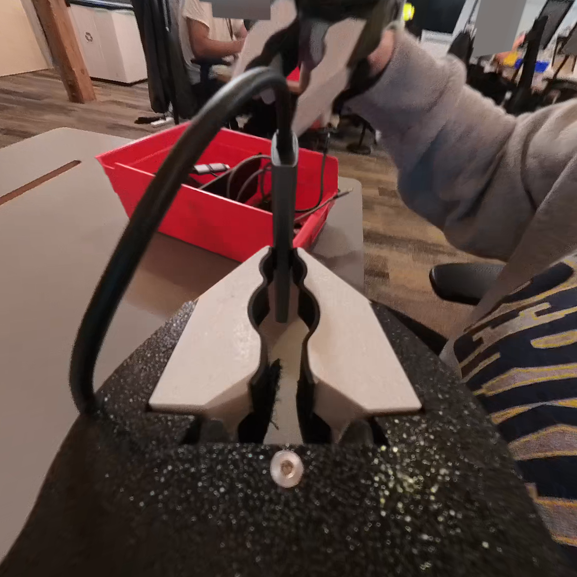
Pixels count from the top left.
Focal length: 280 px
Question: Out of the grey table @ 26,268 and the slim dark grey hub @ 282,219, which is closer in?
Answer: Should be the slim dark grey hub.

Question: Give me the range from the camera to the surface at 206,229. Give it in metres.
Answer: About 0.366 m.

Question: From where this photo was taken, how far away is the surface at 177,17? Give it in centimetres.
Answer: Depth: 148.7 cm.

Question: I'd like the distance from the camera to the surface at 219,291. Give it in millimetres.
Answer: Estimated at 100 mm.

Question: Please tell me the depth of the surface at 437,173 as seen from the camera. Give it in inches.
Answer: The surface at 437,173 sits about 13.6 in away.

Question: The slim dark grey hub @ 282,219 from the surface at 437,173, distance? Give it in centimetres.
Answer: Roughly 31.7 cm in a straight line.

